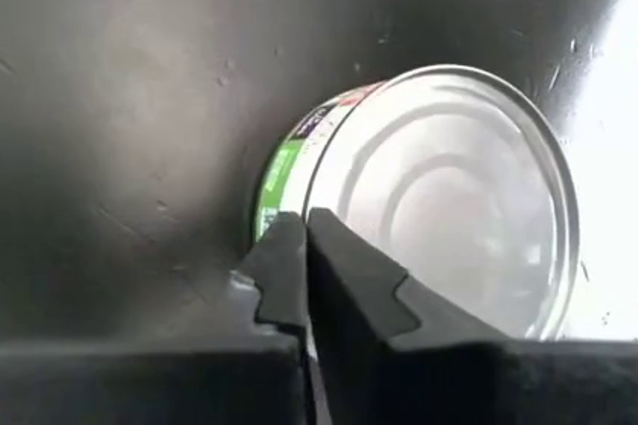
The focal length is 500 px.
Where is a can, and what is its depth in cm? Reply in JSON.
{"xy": [425, 156], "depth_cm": 12.3}
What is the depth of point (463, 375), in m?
0.040
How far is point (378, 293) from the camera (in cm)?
6.7
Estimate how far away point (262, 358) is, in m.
0.034
